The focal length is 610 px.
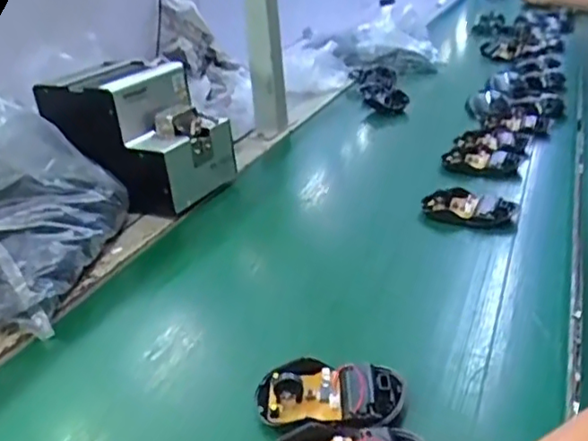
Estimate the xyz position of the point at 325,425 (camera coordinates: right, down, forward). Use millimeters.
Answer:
(20, 126, 372)

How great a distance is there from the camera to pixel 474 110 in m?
0.973

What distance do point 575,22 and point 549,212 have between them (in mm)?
1002

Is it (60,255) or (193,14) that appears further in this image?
(193,14)

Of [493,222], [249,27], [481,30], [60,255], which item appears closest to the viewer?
[60,255]

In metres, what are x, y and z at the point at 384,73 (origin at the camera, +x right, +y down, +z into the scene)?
(0.169, -0.277, 1.138)

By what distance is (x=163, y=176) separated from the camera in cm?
66.5

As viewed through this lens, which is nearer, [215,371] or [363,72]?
[215,371]

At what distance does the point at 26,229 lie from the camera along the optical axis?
550 mm

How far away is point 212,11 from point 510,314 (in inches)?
36.55

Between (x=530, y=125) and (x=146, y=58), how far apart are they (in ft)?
2.082

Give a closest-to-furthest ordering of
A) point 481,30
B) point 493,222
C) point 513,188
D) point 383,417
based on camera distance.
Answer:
point 383,417, point 493,222, point 513,188, point 481,30

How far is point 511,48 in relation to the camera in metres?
1.364

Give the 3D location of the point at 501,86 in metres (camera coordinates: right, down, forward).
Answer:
(0.356, -0.230, 1.040)

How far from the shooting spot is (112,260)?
1.994ft

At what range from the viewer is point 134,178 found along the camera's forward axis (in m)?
0.692

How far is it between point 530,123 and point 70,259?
0.635m

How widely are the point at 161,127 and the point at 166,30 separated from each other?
45.2 centimetres

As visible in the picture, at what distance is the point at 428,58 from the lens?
1.268 meters

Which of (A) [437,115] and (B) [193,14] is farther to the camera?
(B) [193,14]

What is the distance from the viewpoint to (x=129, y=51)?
1.022 metres

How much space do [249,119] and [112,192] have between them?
0.376 m

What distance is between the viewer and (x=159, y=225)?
26.42 inches
